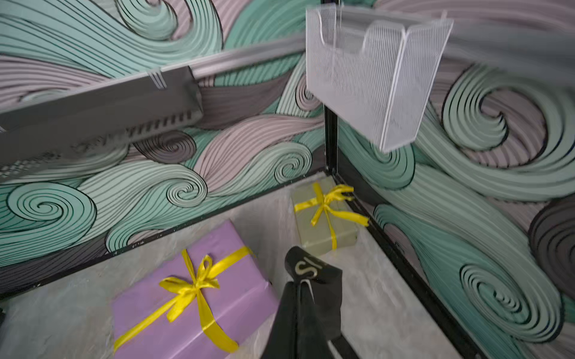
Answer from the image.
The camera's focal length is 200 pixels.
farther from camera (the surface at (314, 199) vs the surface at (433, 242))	surface at (314, 199)
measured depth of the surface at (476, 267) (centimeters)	32.4
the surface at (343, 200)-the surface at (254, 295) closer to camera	surface at (254, 295)
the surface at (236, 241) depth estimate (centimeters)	39.6
